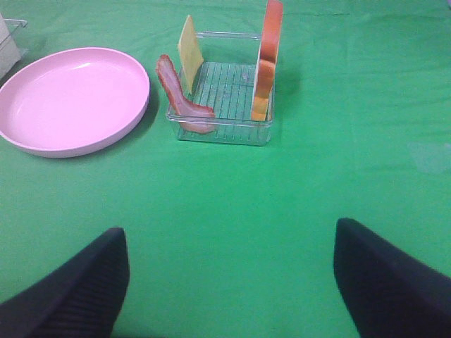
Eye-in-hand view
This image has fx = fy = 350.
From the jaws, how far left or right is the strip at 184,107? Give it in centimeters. 4.6 centimeters left
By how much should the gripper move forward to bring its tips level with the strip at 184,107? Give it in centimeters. around 34.7 centimeters
